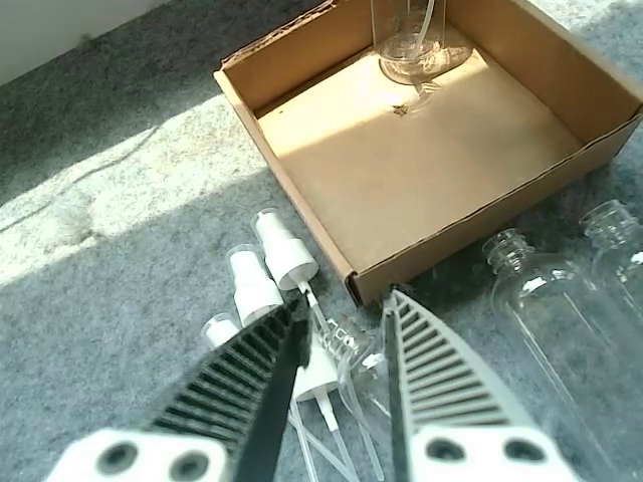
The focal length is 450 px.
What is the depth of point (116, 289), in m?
0.260
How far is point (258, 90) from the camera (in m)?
0.282
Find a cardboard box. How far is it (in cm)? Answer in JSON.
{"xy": [422, 170], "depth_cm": 24.7}
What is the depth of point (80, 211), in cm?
29.0
